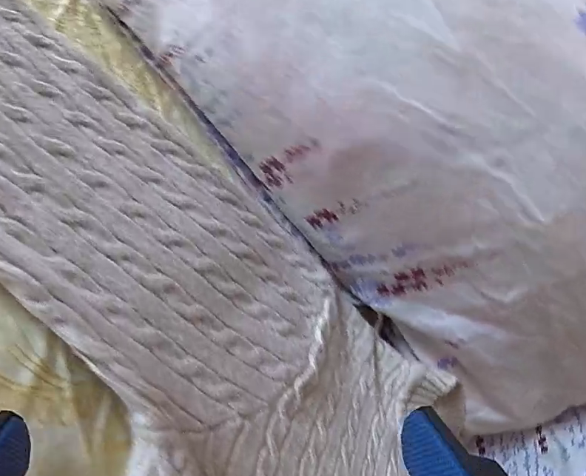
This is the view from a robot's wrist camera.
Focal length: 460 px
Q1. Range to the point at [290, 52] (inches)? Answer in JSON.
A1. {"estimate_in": 8}

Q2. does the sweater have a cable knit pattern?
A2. yes, it has a twisted cable knit pattern.

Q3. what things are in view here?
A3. a cream knitted garment, a pale patterned pillow, yellowish fabric, some white printed fabric and blue gripper tips

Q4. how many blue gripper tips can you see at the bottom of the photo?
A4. there are two blue gripper tips.

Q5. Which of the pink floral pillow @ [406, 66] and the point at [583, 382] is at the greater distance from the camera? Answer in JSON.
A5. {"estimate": "point at [583, 382]"}

